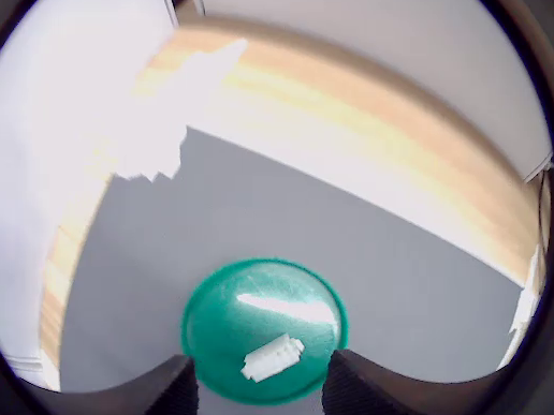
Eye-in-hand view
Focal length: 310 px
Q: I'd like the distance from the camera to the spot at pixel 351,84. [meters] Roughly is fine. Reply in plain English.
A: The distance between the lens and the spot at pixel 351,84 is 0.17 meters.
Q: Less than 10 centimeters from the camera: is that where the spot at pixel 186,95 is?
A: No.
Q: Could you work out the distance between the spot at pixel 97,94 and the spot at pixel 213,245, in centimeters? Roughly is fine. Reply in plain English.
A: The segment joining the spot at pixel 97,94 and the spot at pixel 213,245 has a length of 13 centimeters.
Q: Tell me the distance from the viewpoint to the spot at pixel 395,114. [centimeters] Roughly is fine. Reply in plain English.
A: The camera is separated from the spot at pixel 395,114 by 17 centimeters.
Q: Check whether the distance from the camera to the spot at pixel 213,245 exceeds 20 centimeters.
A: No.
